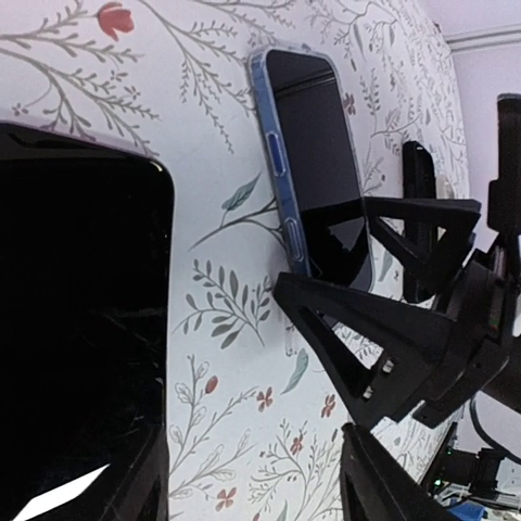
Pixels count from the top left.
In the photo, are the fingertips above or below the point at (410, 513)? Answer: Above
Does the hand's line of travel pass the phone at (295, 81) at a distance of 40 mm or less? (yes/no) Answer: No
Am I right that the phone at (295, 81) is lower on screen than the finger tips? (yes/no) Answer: No
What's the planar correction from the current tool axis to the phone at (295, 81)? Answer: 2.1 cm to the right, then 9.2 cm up
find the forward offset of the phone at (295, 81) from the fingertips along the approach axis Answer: 13.2 cm
